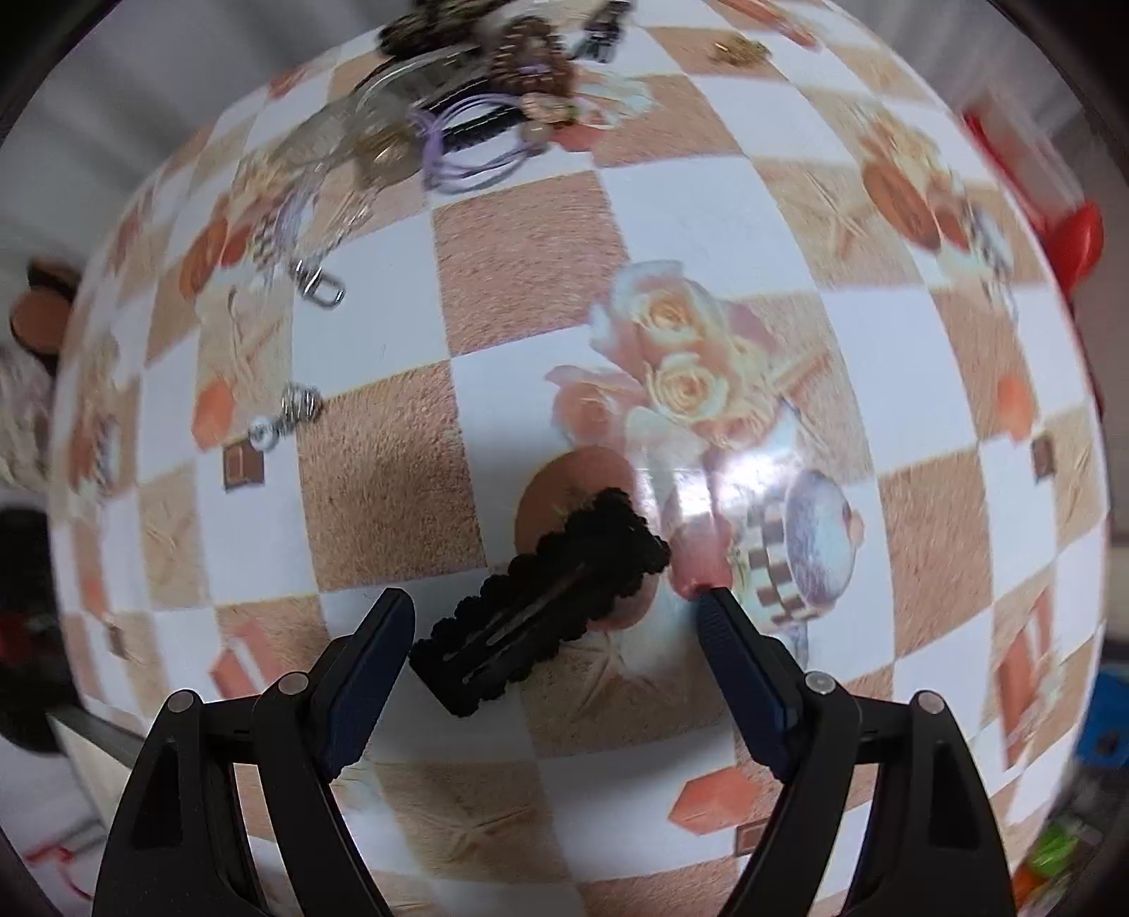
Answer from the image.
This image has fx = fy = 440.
Does the black hair clip located at column 558, row 587 stretch wider than 1 centimetre?
=> yes
I'd like the distance from the camera to the black hair clip located at column 558, row 587. (in cm) Just the number.
=> 11.7
